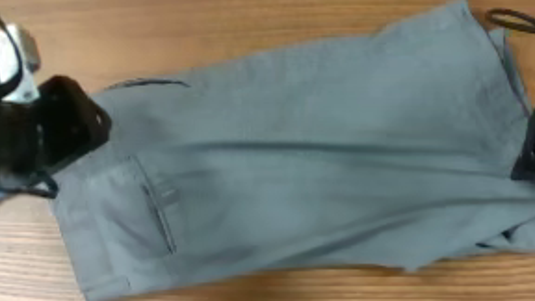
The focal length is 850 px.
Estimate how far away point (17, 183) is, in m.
0.734
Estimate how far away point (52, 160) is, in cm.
72.5
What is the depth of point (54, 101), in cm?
71.9
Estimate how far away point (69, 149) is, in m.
0.720
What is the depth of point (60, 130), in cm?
72.0
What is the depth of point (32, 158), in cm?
68.6
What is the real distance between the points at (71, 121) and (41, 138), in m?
0.035
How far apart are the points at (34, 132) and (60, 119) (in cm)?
4.2
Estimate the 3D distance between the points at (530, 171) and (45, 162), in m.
0.446
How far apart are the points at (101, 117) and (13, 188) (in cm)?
11.0
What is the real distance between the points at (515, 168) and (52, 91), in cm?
46.5
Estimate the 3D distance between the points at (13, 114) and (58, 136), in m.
0.055
